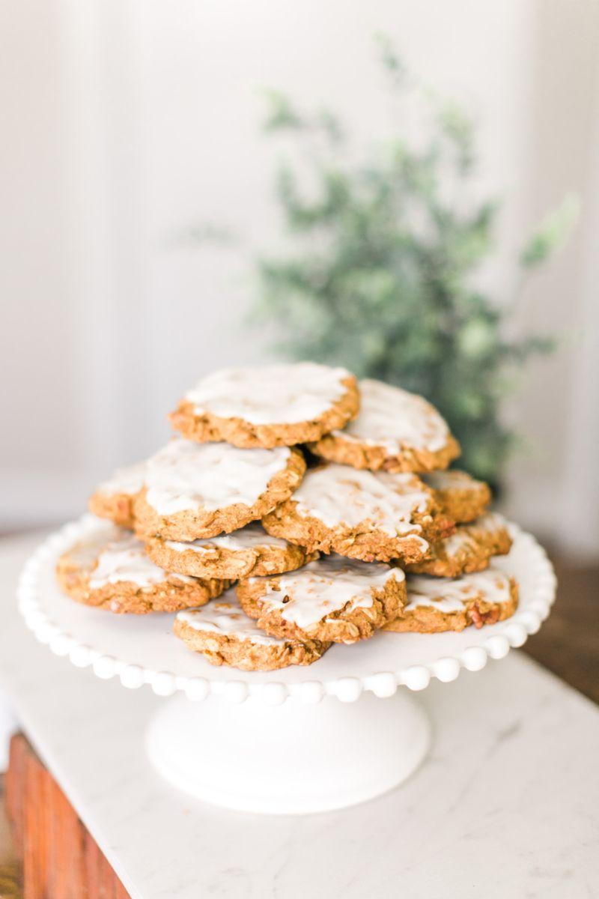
Order the spot at pixel (254, 713) and the spot at pixel (555, 95) by distance to the camera: which is closest?
1) the spot at pixel (254, 713)
2) the spot at pixel (555, 95)
1
Find the distance between the white cake stand located at (284, 706) and the camera.
1) 97.8 centimeters
2) 65.8 centimeters
2
What's the camera's distance to the cookie located at (268, 405)?
1) 134.2 centimeters
2) 64.6 centimeters
3) 31.1 centimeters
2
